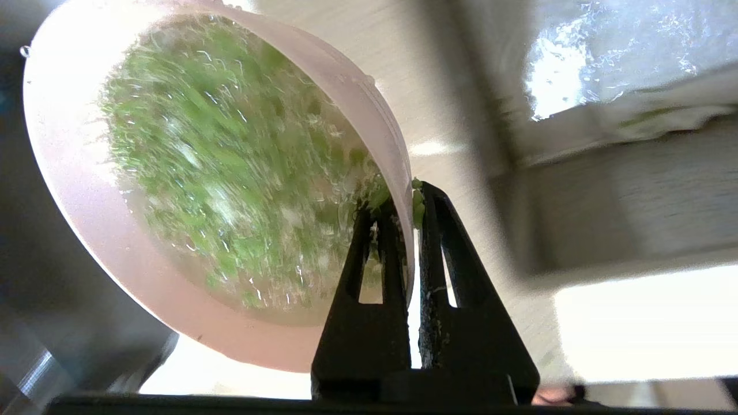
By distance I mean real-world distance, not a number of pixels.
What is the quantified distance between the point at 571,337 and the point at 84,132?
0.337 metres

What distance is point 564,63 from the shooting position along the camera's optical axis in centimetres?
36.9

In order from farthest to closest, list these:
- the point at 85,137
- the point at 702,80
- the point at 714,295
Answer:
the point at 702,80, the point at 714,295, the point at 85,137

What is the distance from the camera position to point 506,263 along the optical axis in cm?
29.5

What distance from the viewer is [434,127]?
0.260 meters

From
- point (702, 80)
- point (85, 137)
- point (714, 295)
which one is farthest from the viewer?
point (702, 80)

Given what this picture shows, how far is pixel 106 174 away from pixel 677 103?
46.6 cm

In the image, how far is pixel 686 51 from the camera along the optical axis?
337mm

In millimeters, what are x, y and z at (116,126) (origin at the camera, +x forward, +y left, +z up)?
(157, 108, 35)

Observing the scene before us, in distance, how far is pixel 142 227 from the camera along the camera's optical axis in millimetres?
179

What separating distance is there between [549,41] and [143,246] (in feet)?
1.258

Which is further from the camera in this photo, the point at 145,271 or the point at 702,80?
the point at 702,80

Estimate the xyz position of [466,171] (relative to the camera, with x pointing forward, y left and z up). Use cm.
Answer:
(26.8, -6.7, 2.7)

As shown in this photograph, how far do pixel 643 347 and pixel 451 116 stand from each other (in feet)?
0.721

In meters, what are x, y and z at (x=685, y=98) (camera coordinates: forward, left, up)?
(0.357, -0.300, 0.106)

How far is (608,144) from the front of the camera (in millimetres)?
396

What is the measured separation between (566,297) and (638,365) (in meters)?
0.072

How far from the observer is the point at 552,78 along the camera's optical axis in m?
0.379

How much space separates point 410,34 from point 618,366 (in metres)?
0.290

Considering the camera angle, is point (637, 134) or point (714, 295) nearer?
point (714, 295)

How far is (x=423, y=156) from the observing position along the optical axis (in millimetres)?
267

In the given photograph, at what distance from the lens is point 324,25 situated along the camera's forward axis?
0.777ft

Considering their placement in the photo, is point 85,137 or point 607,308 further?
point 607,308
